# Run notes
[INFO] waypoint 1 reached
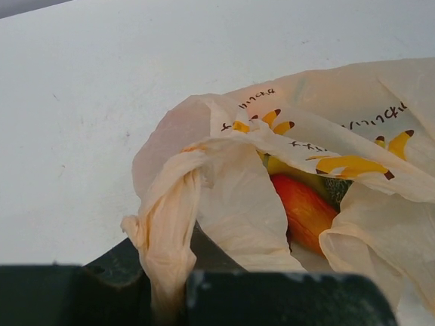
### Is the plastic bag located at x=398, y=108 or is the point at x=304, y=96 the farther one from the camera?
The point at x=304, y=96

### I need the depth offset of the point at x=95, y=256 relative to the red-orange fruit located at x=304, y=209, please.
5.0cm

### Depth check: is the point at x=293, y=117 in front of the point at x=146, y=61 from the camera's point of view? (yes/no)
Yes

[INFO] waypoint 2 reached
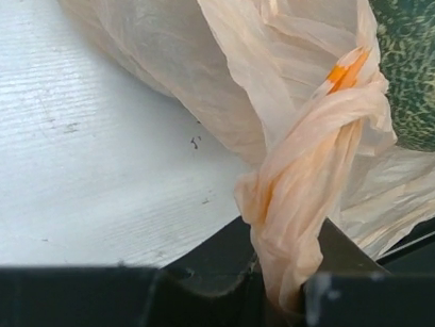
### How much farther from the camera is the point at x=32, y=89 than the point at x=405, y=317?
29.4cm

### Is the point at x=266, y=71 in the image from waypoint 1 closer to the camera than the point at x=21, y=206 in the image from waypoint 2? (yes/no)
No

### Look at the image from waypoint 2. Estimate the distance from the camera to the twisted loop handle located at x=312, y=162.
8.5cm

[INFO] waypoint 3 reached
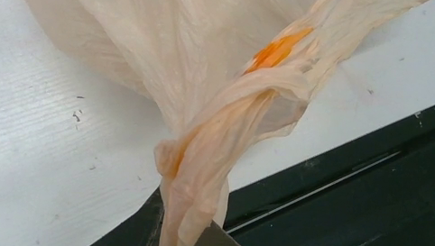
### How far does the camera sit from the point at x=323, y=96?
38.2cm

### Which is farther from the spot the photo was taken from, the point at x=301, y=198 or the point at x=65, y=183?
The point at x=301, y=198

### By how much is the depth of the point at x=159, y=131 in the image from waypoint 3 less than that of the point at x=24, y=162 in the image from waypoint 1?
9.7cm

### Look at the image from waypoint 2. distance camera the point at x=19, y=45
32.1cm

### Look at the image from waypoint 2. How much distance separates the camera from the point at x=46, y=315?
3.5cm

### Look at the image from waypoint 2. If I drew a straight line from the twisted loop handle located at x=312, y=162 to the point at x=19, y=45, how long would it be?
28.6cm

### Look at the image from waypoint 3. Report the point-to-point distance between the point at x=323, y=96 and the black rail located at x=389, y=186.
11.4cm

